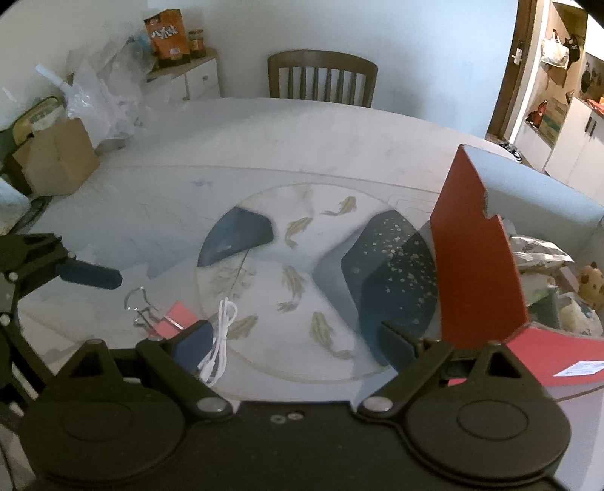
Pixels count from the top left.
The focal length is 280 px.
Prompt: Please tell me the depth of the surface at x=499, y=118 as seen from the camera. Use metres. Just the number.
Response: 2.053

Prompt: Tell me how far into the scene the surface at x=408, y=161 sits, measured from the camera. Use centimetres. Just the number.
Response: 39.0

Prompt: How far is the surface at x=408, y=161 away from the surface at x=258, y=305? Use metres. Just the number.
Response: 0.317

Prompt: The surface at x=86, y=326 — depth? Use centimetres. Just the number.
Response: 21.1

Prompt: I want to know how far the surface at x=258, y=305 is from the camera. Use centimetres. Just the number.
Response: 23.6

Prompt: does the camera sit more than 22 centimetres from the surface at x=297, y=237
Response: yes

